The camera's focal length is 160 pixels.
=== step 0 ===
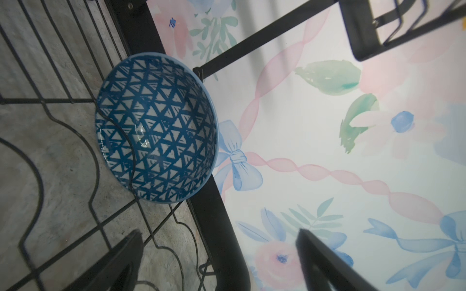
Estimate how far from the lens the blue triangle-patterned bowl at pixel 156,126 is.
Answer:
17.8 cm
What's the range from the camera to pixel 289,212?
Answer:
33.1 cm
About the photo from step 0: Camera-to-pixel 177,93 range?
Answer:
15.9 cm
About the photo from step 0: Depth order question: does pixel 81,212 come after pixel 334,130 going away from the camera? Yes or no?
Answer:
No
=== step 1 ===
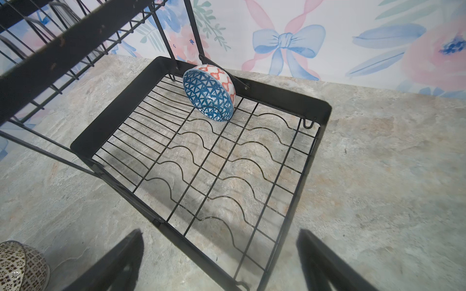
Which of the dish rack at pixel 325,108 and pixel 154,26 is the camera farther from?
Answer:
Pixel 154,26
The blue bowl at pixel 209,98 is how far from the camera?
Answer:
36.4 cm
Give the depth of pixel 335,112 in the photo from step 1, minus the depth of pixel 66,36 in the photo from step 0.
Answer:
17.0 cm
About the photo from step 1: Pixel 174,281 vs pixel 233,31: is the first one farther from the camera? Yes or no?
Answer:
No
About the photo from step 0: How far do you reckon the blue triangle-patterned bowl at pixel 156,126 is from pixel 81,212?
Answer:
9.4 cm
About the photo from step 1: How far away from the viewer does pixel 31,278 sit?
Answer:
24.4 cm
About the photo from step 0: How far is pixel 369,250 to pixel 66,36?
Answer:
55.0 cm
